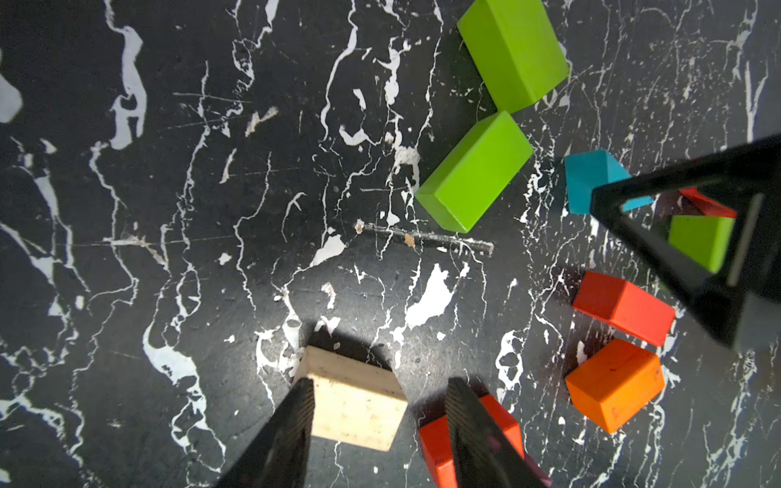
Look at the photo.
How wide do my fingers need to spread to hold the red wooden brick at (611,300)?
0.029 m.
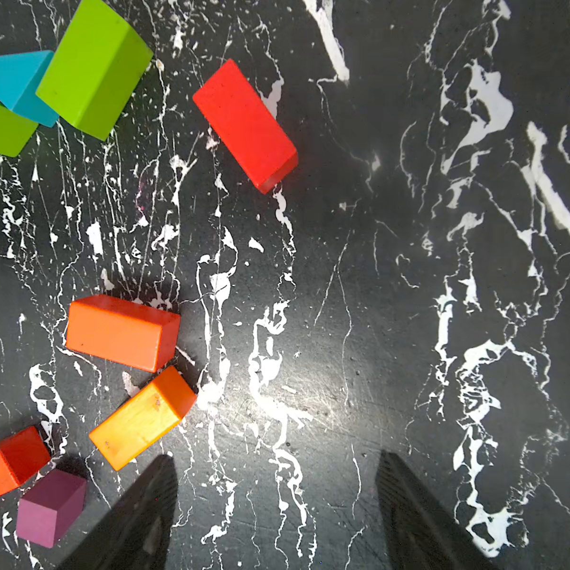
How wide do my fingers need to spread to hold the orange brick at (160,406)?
0.030 m.
